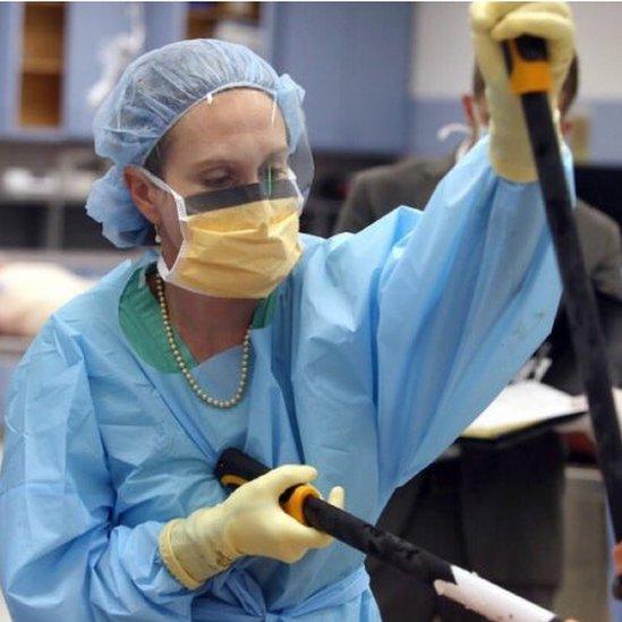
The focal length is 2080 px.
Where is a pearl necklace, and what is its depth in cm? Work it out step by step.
Position in the image: (185, 366)
Edge pixels: (155, 278), (239, 402)
Size in the image = sqrt((239 - 155)^2 + (402 - 278)^2) = 150 px
Actual size ≈ 17.7 cm
Distance = focal length * actual size / size in the image = 2080 * 17.7 / 150 = 245.4 cm
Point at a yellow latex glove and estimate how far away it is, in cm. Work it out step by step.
Position in the image: (243, 528)
Edge pixels: (163, 560), (342, 490)
Size in the image = sqrt((342 - 163)^2 + (560 - 490)^2) = 192 px
Actual size ≈ 21.0 cm
Distance = focal length * actual size / size in the image = 2080 * 21.0 / 192 = 227.5 cm
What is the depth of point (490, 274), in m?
2.269
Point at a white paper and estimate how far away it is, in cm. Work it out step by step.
Position in the image: (523, 409)
Edge pixels: (462, 433), (582, 395)
Size in the image = sqrt((582 - 462)^2 + (433 - 395)^2) = 126 px
Actual size ≈ 20.1 cm
Distance = focal length * actual size / size in the image = 2080 * 20.1 / 126 = 331.8 cm
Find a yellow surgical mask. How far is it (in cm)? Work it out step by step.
Position in the image: (236, 239)
Edge pixels: (158, 269), (298, 216)
Size in the image = sqrt((298 - 158)^2 + (269 - 216)^2) = 150 px
Actual size ≈ 17.5 cm
Distance = focal length * actual size / size in the image = 2080 * 17.5 / 150 = 242.7 cm
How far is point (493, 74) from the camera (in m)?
2.043
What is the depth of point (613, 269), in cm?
344.8
